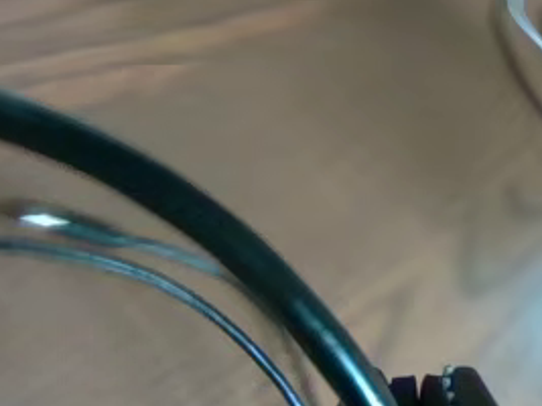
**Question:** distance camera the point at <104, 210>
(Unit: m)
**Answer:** I'd say 0.34 m.

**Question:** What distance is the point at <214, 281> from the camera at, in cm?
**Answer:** Estimated at 35 cm.

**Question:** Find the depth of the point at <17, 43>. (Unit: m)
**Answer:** 0.35 m.

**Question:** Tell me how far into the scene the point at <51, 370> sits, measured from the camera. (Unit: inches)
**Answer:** 12 in.

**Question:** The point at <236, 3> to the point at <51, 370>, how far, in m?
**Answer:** About 0.24 m.

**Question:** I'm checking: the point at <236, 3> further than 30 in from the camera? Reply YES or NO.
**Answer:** NO

